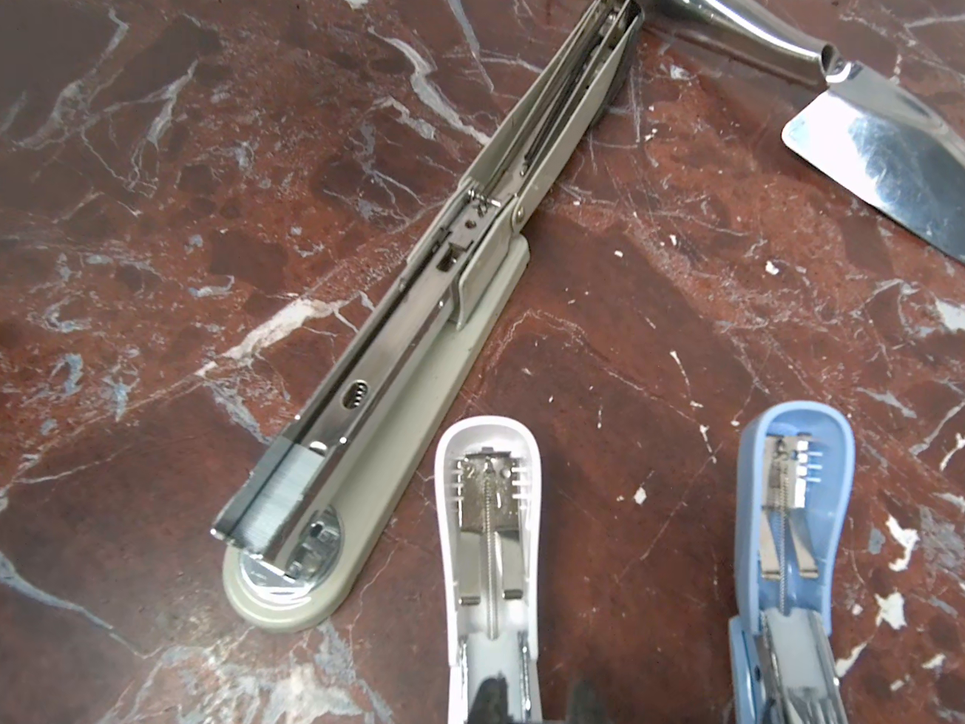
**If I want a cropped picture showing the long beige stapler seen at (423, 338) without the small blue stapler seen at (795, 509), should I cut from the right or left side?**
right

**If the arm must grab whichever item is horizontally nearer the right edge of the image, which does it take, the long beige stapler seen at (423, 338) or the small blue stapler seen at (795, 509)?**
the small blue stapler

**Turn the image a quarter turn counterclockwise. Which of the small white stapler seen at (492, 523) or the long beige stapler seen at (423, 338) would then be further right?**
the small white stapler

